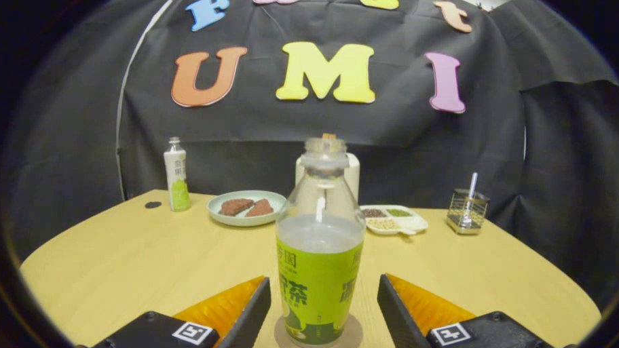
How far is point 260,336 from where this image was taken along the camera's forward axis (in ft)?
0.51

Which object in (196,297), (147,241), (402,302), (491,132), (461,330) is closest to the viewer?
(461,330)

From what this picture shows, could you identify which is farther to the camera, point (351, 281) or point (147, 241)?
point (147, 241)

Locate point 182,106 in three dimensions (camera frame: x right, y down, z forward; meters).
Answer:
(-0.460, -0.288, 0.657)

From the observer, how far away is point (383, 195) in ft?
2.25

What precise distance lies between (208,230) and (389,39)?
887mm

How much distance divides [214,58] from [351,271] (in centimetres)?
86.7

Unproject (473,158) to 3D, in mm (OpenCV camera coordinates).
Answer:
(609, -86, 651)

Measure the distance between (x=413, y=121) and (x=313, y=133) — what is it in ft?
1.10

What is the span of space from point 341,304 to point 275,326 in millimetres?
102

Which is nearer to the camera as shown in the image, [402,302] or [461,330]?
[461,330]

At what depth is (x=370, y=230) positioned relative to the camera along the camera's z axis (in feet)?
1.38

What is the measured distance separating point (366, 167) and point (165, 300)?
0.65 m

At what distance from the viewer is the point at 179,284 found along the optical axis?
8.70 inches

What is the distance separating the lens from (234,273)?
0.27 meters

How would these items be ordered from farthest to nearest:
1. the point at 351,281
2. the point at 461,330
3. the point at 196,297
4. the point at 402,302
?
1. the point at 196,297
2. the point at 351,281
3. the point at 402,302
4. the point at 461,330

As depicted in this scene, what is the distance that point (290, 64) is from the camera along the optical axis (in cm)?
65.0

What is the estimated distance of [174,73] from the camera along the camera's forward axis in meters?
0.64

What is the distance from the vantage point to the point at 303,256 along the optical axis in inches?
4.67

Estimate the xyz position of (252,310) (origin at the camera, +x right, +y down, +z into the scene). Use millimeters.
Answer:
(-34, 84, 95)

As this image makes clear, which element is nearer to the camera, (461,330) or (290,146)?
(461,330)

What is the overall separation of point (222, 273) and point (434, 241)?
1.254 ft

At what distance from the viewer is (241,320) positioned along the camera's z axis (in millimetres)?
81
